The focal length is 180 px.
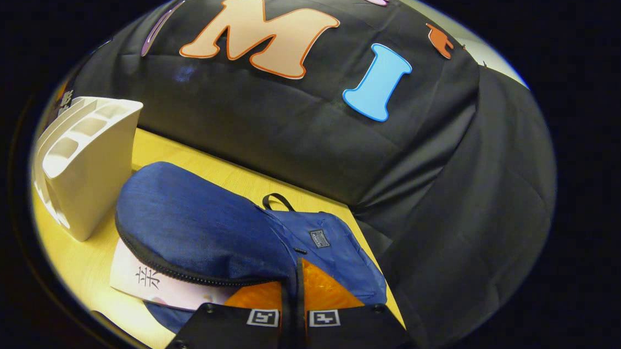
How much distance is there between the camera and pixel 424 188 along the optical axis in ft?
2.20

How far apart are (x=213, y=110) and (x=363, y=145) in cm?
46.3

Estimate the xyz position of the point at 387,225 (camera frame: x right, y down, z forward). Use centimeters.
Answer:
(36.1, 25.8, 72.6)

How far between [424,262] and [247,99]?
0.96 meters

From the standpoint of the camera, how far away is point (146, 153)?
0.31 meters

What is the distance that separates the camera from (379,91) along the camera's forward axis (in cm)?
45.4

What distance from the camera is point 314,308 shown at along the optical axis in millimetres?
73

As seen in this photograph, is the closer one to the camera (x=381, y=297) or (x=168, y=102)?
(x=381, y=297)

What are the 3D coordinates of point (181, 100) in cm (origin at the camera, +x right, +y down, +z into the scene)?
(-36.4, -25.7, 36.8)

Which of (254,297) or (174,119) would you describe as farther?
(174,119)

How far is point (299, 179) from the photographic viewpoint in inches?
22.28

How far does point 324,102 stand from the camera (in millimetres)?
454

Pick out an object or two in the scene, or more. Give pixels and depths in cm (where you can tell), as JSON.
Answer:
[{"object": "schoolbag", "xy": [339, 254], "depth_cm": 25.9}, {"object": "pale book", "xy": [147, 279]}, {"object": "bookshelf", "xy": [91, 171]}]

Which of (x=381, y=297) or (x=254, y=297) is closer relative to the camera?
(x=254, y=297)

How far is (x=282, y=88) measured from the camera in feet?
1.36

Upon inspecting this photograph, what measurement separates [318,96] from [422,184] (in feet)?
1.91

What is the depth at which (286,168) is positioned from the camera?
53.9 centimetres

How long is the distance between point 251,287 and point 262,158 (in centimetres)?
45.7
